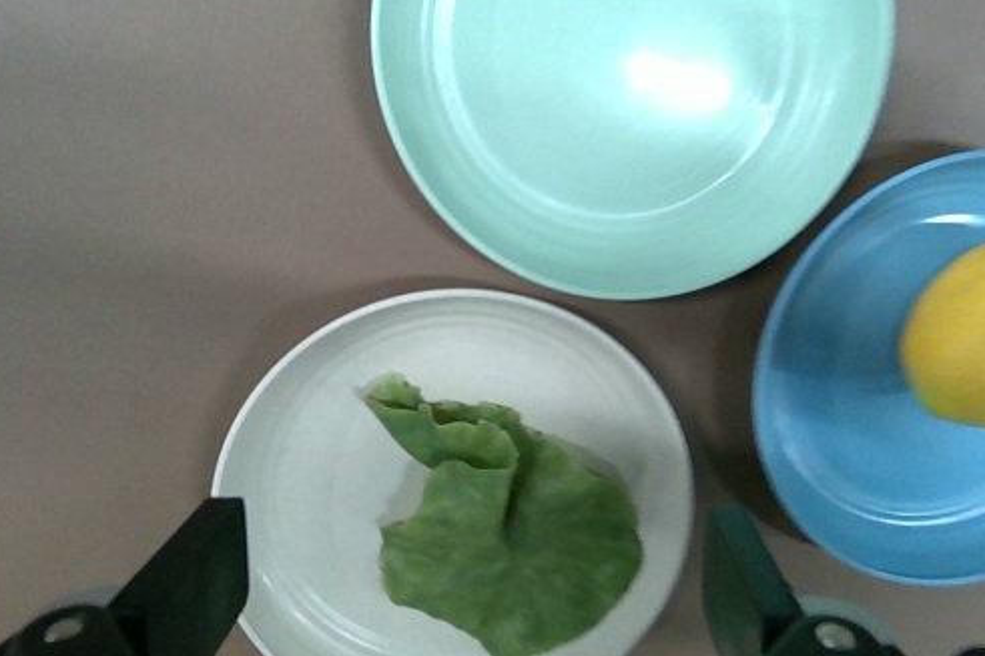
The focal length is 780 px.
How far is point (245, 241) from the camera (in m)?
0.316
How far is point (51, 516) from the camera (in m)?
0.329
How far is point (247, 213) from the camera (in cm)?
31.4
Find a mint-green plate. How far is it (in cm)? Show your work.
Position in the image: (630, 19)
Opposite edges: (370, 29), (893, 29)
Size in pixels = 893 - 370 = 523 px
True size ~ 19.8 cm
Depth = focal length * true size / size in pixels = 780 * 19.8 / 523 = 29.5 cm
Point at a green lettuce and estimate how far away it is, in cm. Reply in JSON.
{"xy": [510, 530], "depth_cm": 33.2}
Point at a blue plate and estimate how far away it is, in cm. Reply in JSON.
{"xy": [861, 420], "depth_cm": 34.2}
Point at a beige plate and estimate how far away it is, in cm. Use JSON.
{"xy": [309, 460], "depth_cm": 32.7}
